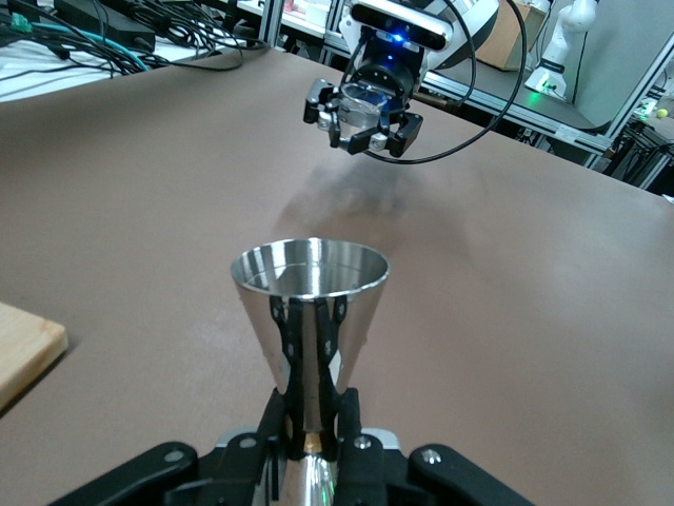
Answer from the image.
Prompt: Range to the spot at pixel [416, 336]? Report lengths in centimeters. A rough figure will do.
Response: 36cm

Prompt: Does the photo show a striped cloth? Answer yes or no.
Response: no

Prompt: How far is the spot at pixel [249, 130] from where the picture was taken? Report lengths in centimeters. A rough figure will do.
Response: 62cm

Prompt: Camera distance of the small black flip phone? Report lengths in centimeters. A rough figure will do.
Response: I can't tell, because I don't see any small black flip phone.

Prompt: Point to a cutting board.
Response: [26, 349]

